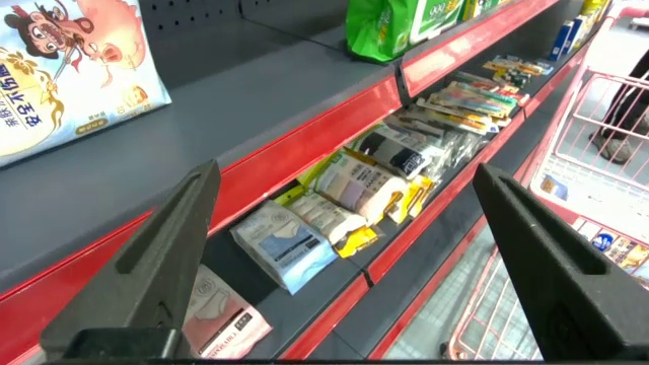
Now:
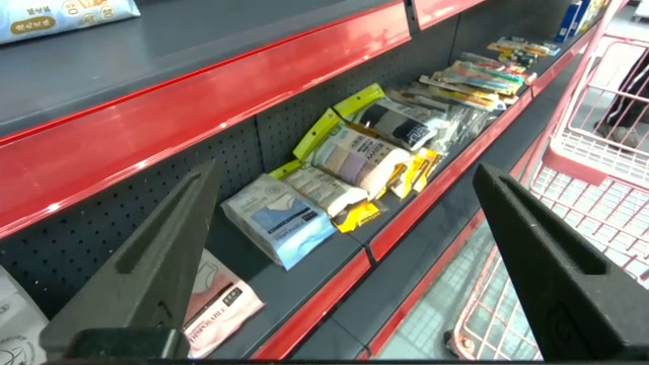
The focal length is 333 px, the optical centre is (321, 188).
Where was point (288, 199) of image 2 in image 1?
[293, 226]
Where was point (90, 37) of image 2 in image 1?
[134, 130]
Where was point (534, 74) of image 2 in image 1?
[527, 95]
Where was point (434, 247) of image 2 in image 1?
[431, 262]
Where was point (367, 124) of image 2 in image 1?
[366, 151]
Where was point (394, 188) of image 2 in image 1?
[391, 213]
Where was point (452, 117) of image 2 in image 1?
[446, 143]
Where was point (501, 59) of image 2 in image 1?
[495, 79]
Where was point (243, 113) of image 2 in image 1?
[260, 195]
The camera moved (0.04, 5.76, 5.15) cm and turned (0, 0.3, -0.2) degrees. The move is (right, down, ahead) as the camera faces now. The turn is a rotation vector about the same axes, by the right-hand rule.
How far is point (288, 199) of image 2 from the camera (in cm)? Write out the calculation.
Match in image 1: (293, 226)
Lens distortion: small
Without the rotation = (293, 226) rotated by (0, -0.3, 0.2) degrees = (291, 226)
Disparity in y = 226 - 199 = 27 px
Pixels from centre = 226 - 188 = 38 px
Depth = (focal length × move down - pixels from centre × move ahead) / disparity = (333 × 5.76 - 38 × 5.15) / 27 = (1918.08 - 195.7) / 27 = 1722.38 / 27 = 63.8 cm
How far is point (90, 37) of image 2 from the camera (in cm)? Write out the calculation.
Match in image 1: (134, 130)
Lens distortion: small
Without the rotation = (134, 130) rotated by (0, -0.3, 0.2) degrees = (132, 129)
Disparity in y = 129 - 37 = 92 px
Pixels from centre = 129 - 188 = -59 px
Depth = (focal length × move down - pixels from centre × move ahead) / disparity = (333 × 5.76 - (-59) × 5.15) / 92 = (1918.08 - (-303.85)) / 92 = 2221.93 / 92 = 24.2 cm
